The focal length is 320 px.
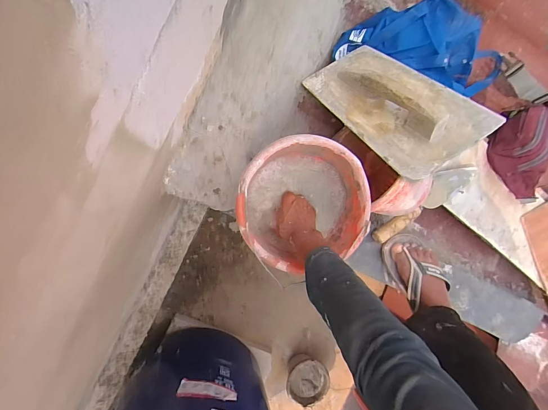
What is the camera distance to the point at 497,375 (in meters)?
0.497

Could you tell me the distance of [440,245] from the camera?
0.871 metres

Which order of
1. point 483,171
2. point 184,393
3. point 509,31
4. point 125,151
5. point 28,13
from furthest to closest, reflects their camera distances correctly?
point 184,393 → point 509,31 → point 483,171 → point 125,151 → point 28,13

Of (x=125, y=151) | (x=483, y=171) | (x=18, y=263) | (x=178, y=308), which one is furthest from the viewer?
(x=178, y=308)

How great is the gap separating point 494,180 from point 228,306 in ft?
4.397

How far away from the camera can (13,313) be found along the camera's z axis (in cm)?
24.3

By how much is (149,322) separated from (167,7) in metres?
1.457

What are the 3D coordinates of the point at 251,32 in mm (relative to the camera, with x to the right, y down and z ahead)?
(-44, -343, 642)

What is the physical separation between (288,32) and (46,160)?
608 mm

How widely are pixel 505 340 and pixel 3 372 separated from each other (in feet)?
3.690

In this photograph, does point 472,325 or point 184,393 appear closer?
point 472,325

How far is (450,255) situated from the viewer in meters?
0.875

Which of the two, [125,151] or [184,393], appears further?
[184,393]

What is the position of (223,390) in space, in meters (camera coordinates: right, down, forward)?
(-0.177, 0.646, 1.122)

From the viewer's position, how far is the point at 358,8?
0.750 m

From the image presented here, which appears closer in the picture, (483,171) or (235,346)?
(483,171)

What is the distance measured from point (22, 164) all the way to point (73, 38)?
2.79 inches

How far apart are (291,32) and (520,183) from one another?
2.104 ft

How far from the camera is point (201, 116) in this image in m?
0.631

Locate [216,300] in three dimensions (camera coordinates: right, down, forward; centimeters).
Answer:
(-30.4, 50.5, 169.9)

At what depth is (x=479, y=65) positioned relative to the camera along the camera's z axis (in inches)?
35.14

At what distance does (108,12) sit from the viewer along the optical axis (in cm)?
18.6

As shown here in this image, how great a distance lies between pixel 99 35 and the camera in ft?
0.615
